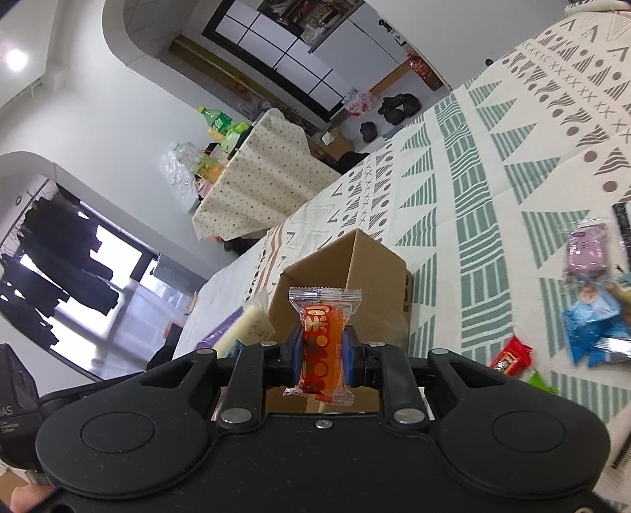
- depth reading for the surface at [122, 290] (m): 2.4
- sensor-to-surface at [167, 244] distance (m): 1.7
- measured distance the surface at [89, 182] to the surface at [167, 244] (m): 0.7
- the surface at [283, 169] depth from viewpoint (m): 1.0
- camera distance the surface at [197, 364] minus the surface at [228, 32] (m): -2.4
